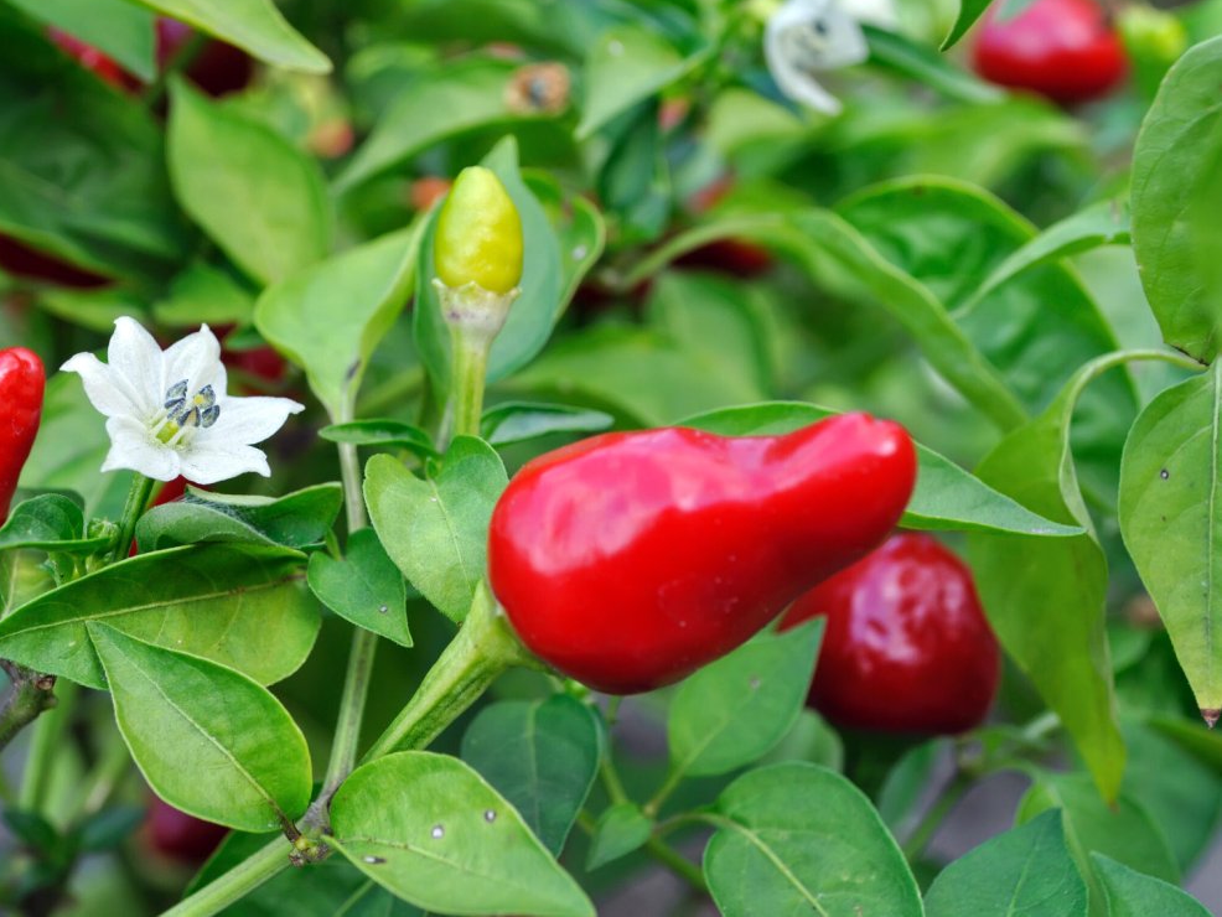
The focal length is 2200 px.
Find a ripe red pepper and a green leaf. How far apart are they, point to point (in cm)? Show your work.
Ripe red pepper: at (684, 540), depth: about 19.0 cm
Green leaf: at (932, 476), depth: about 20.6 cm
Gap in the image plane: about 2.6 cm
Depth gap = 20.6 - 19.0 = 1.6 cm
Total distance = sqrt(gap in the image plane^2 + depth gap^2) = sqrt(2.6^2 + 1.6^2) = 3.1 cm
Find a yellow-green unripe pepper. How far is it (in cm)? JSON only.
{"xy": [479, 234], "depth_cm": 21.6}
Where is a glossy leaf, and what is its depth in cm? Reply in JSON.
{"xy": [167, 614], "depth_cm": 20.5}
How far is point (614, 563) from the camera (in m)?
0.190
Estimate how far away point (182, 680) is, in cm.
19.7
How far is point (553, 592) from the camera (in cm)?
19.1
